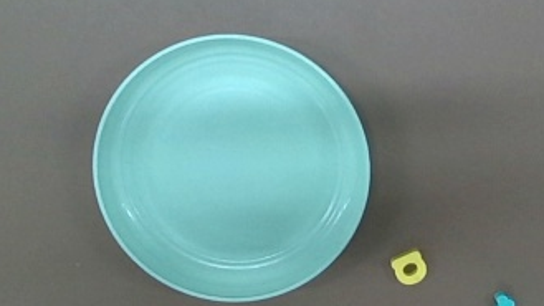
Operator: Does the green plate fit in 4.1 inches of space side to side? (yes/no)
Robot: no
Operator: depth of the green plate
Measure in inches. A rough figure will do. Number only.
Robot: 19
